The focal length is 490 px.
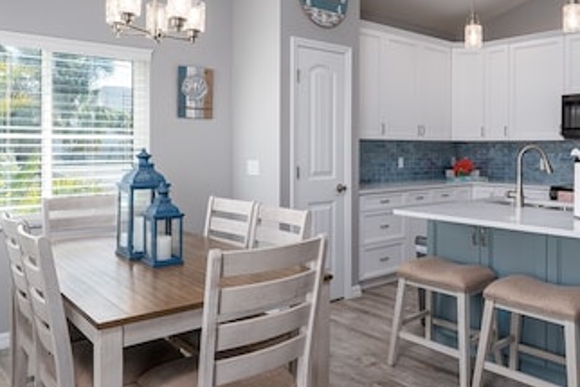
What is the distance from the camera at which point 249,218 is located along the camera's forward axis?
2642 millimetres

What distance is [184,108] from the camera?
3.94 metres

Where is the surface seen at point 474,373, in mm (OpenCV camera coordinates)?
(938, 894, 2490)

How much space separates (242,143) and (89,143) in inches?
44.6

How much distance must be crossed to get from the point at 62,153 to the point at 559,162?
14.9ft

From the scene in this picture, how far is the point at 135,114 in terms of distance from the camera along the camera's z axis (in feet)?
12.5

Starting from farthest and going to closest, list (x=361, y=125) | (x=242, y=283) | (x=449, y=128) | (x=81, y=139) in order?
(x=449, y=128) > (x=361, y=125) > (x=81, y=139) > (x=242, y=283)

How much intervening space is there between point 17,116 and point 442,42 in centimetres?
392

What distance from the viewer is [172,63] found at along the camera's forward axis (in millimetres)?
3846

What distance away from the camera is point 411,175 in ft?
17.7

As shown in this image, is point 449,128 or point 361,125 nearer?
point 361,125

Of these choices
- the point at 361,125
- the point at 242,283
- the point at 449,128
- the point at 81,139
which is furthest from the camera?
the point at 449,128

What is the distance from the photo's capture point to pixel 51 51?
11.2 feet

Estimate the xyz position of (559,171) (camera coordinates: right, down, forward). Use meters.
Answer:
(2.79, -0.23, 4.83)

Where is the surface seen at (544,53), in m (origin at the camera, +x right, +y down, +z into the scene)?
(2.52, -1.39, 4.53)

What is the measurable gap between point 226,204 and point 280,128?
3.57 ft

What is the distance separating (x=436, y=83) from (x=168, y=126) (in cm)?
281

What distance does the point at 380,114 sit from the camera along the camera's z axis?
14.8ft

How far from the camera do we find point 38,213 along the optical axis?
11.4 feet

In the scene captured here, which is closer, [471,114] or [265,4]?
[265,4]

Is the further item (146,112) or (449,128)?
(449,128)

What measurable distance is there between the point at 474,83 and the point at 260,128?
2592mm

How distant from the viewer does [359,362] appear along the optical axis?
300cm
